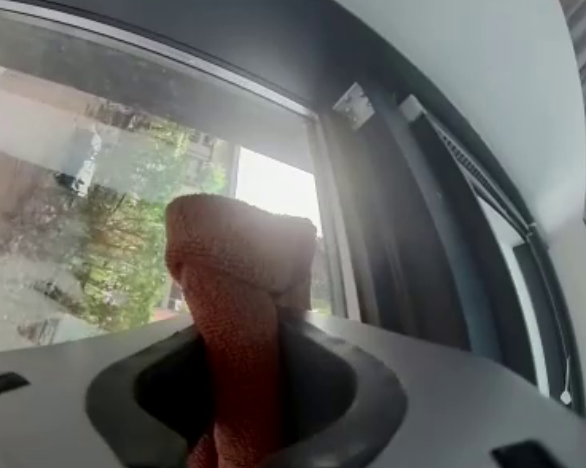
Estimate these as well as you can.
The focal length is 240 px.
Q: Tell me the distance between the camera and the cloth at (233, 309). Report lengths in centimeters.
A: 8.2 cm.
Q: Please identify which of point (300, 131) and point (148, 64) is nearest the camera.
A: Point (148, 64).
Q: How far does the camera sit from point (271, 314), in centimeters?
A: 8.7 cm.
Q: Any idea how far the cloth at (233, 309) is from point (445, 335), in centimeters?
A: 14.1 cm.
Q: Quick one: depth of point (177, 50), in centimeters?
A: 18.9 cm.
